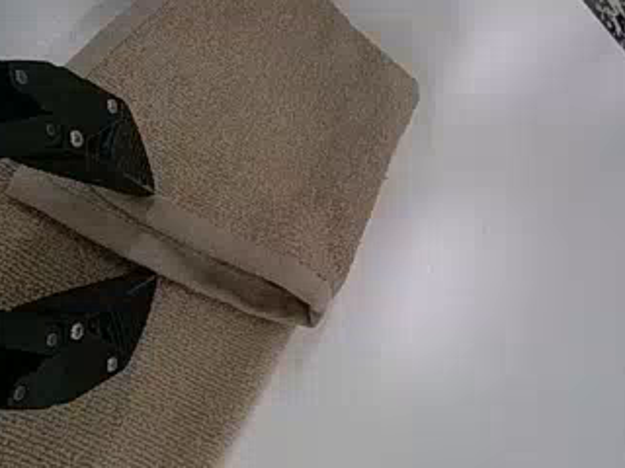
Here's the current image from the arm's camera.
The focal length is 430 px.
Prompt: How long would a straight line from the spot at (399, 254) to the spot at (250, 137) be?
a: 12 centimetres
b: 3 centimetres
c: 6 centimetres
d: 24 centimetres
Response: a

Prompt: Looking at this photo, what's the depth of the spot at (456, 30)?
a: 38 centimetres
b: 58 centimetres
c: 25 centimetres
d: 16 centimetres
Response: a

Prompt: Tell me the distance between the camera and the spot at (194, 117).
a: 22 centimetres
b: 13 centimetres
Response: a

